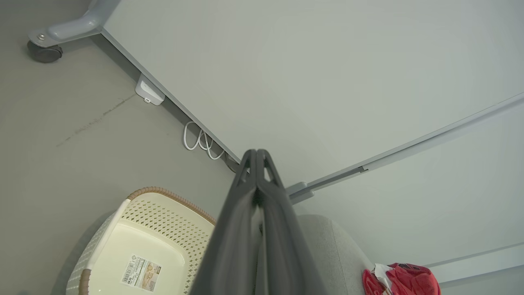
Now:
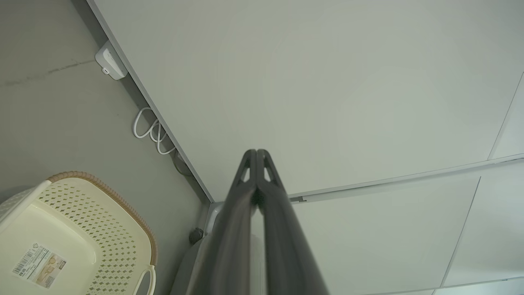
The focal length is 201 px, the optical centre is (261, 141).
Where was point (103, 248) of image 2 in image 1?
[187, 250]
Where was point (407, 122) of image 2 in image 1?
[463, 50]
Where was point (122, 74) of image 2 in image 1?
[161, 99]
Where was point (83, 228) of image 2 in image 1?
[167, 235]
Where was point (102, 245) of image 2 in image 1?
[186, 248]
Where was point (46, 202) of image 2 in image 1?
[133, 220]
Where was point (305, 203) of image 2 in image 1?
[367, 172]
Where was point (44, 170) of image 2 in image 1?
[124, 195]
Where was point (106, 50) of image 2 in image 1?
[142, 82]
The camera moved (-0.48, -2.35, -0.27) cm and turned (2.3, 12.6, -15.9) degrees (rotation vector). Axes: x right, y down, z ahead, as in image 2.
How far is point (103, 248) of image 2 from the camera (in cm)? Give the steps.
Same point in image 1: (187, 250)
Lens distortion: too large to triangulate
Depth ≈ 46.0 cm
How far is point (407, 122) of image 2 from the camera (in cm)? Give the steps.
Same point in image 1: (463, 50)
Lens distortion: too large to triangulate
Depth ≈ 68.4 cm
